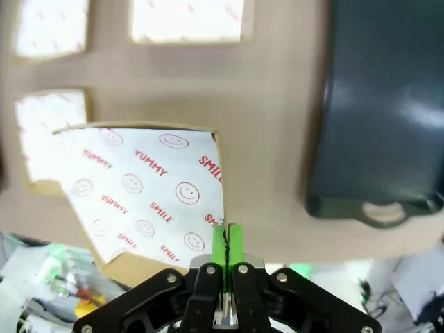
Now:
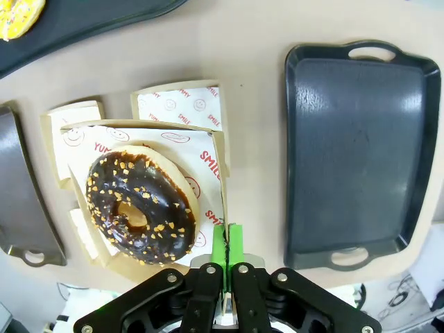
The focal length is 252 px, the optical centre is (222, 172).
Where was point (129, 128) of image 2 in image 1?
moved
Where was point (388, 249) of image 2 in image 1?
[424, 208]
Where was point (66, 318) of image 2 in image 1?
[0, 278]
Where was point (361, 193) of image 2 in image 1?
[403, 118]
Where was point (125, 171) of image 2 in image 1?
moved
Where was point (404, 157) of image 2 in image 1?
out of view
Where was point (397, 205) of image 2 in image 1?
[437, 149]
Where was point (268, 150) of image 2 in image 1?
[299, 28]
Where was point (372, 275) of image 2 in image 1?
[398, 248]
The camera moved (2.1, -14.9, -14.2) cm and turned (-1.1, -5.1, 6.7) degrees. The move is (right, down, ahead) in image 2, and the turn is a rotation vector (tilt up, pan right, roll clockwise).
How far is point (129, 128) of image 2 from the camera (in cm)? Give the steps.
Same point in image 1: it moved, so can't triangulate
Depth ≈ 13.5 cm
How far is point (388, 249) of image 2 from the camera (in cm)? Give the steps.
Same point in image 1: (424, 208)
Lens distortion: too large to triangulate
Depth ≈ 43.6 cm
